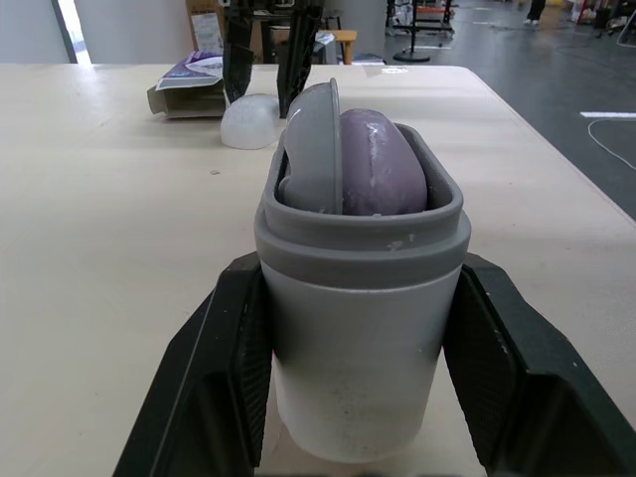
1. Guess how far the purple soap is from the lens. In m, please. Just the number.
0.073
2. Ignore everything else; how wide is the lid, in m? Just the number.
0.045
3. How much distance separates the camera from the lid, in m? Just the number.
0.302
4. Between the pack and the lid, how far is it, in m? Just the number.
0.077
